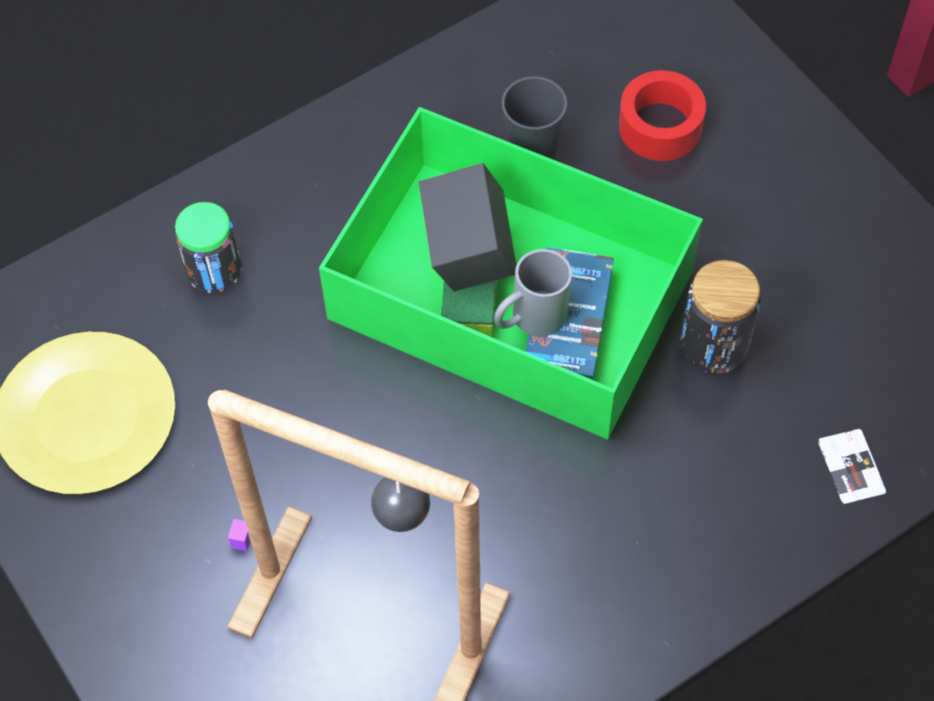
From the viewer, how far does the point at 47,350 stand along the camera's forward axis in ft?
7.123

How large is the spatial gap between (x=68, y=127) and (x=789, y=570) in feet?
5.721

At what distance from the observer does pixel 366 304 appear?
83.47 inches

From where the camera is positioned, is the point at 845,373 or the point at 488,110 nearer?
the point at 845,373

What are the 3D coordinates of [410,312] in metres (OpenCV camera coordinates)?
(-0.066, -0.044, 2.083)

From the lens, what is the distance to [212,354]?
218.1 cm

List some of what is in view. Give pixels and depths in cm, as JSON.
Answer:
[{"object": "card", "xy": [852, 466], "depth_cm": 209.6}, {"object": "jar", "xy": [208, 247], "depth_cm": 213.3}]

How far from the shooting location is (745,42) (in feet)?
7.883

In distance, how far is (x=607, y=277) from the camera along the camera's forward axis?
7.152ft

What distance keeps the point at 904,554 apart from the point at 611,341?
0.874 m

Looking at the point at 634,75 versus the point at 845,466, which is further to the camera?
the point at 634,75

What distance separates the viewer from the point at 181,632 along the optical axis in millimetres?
2008

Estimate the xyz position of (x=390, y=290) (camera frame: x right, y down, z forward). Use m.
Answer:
(-0.095, -0.075, 2.218)

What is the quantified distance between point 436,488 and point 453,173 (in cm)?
61.3

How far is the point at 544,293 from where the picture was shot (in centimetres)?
216.5

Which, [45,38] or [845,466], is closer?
[845,466]

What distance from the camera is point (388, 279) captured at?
7.303 ft

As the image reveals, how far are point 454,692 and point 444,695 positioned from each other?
0.011 metres
